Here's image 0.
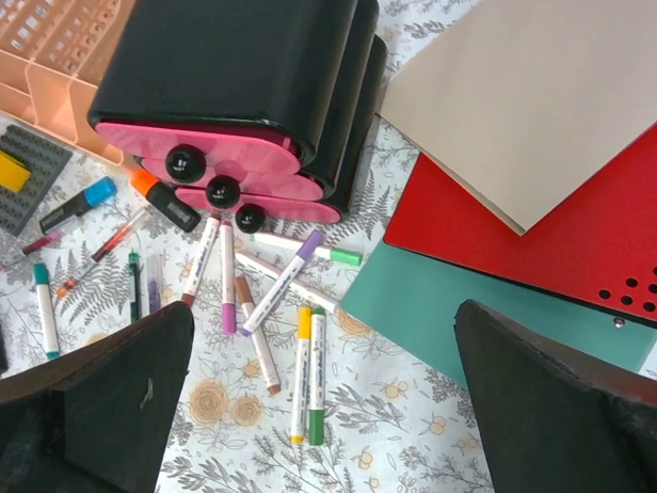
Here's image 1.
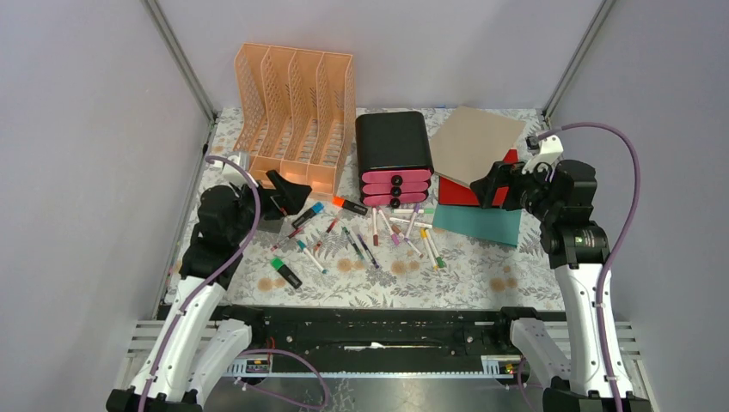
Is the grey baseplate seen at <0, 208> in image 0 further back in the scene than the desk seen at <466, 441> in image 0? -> yes
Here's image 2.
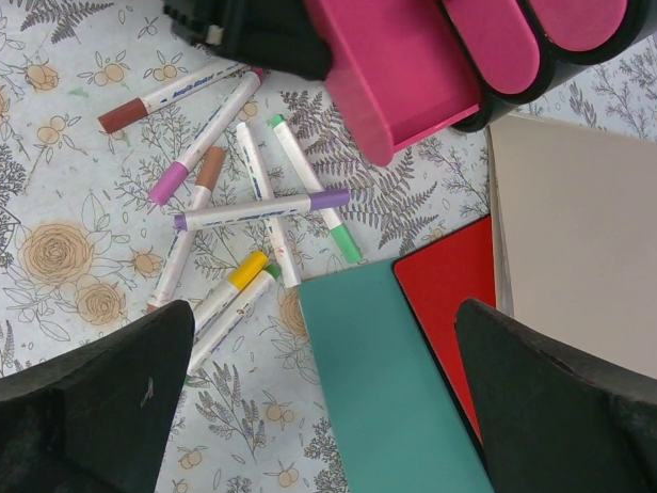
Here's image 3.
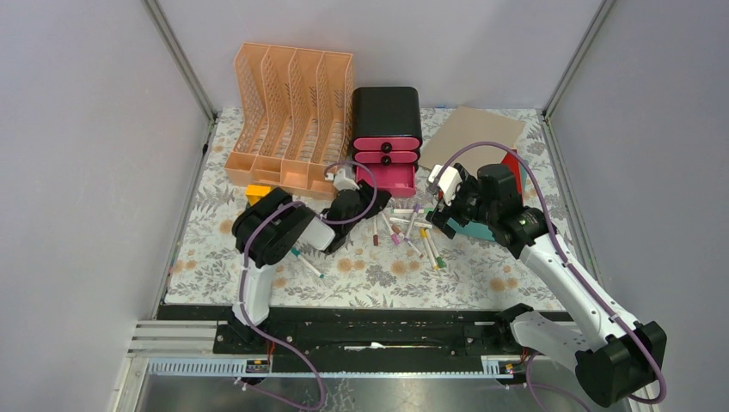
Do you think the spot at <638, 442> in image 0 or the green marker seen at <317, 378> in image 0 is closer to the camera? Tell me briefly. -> The spot at <638, 442> in image 0.
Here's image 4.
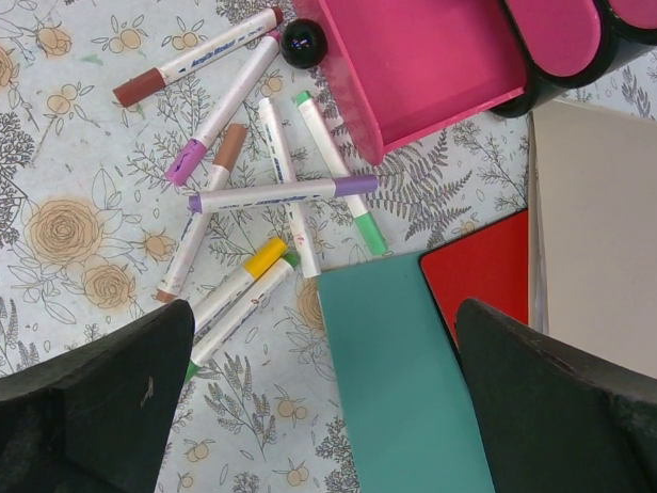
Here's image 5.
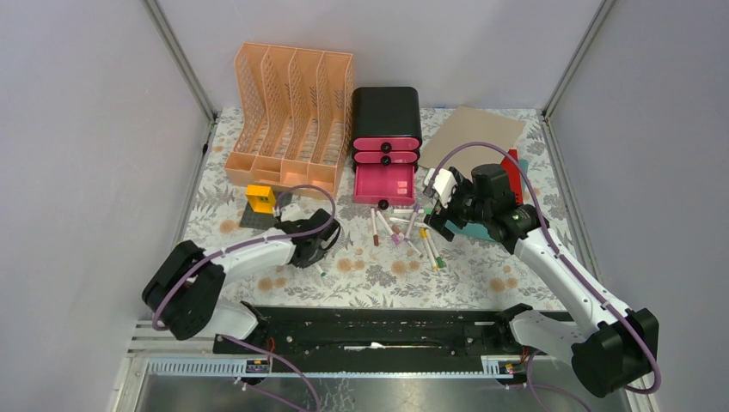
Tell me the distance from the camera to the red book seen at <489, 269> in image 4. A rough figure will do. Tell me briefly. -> About 14 inches.
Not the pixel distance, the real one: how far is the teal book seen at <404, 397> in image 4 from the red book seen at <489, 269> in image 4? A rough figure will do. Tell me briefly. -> Somewhere around 4 inches.
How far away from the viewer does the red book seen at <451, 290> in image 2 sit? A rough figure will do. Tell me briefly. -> Maybe 14 inches.
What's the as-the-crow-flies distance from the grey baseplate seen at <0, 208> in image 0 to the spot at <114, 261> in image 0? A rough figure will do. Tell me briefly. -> About 8 inches, straight-line.
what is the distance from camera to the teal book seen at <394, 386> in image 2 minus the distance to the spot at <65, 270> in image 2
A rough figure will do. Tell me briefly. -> 2 inches, approximately.
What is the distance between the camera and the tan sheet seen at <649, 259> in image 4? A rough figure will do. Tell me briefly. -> 14 inches.
